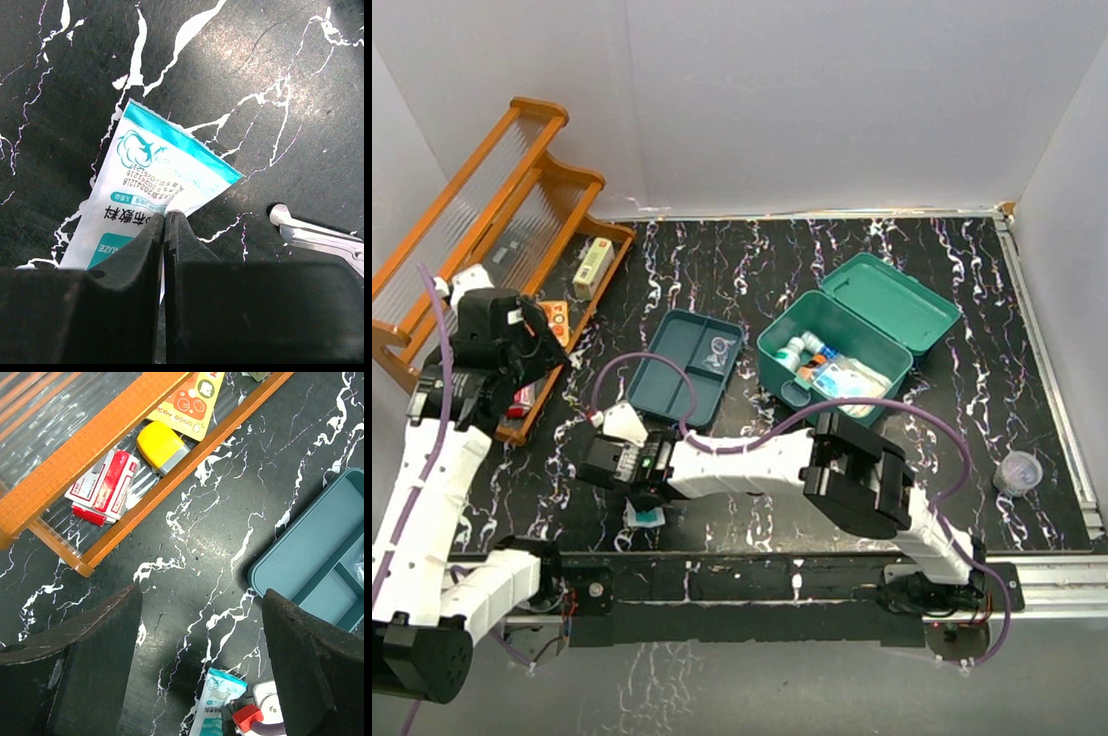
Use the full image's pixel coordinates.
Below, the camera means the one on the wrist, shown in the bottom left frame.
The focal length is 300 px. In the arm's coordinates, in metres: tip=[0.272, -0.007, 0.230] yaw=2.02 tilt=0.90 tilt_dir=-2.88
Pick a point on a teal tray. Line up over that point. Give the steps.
Teal tray: at (308, 561)
Going straight down, the gripper lands at: (161, 573)
Gap right in the image ≈ 0.196 m
Gap up in the image ≈ 0.014 m
Image right, in the arm's axes = (cos(yaw), sin(yaw)) = (cos(2.02), sin(2.02)) = (-0.434, 0.901)
Image up, in the arm's axes = (-sin(yaw), cos(yaw)) = (-0.901, -0.434)
Move = gap right × image right + gap up × image up = 0.196 × (-0.434, 0.901) + 0.014 × (-0.901, -0.434) = (-0.098, 0.171) m
New position = tip + move = (0.272, -0.007) + (-0.098, 0.171) = (0.174, 0.164) m
Distance to move = √((-0.098)² + 0.171²) = 0.197 m
Lined up before the move (within 0.02 m)? 0.197 ≥ 0.02, so no
